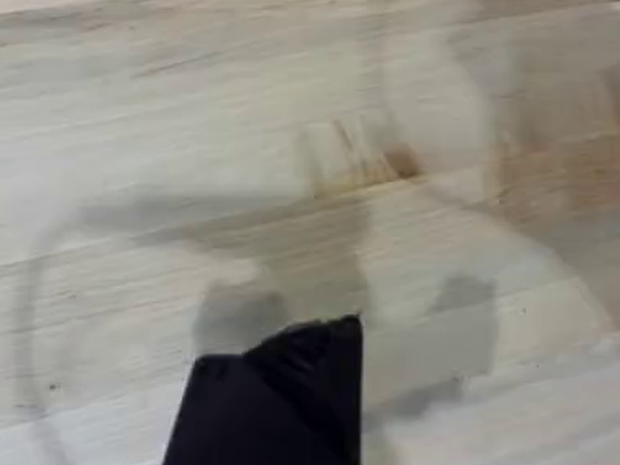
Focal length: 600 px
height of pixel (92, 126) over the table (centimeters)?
0.0 cm
